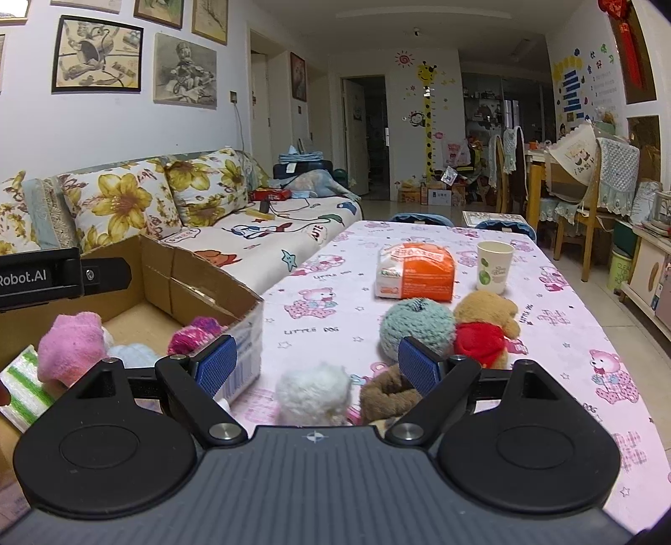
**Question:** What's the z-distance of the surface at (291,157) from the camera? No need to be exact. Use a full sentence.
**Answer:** The surface at (291,157) has a depth from the camera of 2.1 m.

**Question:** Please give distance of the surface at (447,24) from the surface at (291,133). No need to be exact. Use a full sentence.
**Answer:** The distance separating the surface at (447,24) and the surface at (291,133) is roughly 2.2 m.

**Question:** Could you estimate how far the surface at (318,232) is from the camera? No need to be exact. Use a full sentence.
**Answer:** In this image, the depth of the surface at (318,232) is roughly 1.3 m.

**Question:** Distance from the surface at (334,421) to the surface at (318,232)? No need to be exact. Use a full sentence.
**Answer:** The segment joining the surface at (318,232) and the surface at (334,421) has a length of 1.1 m.

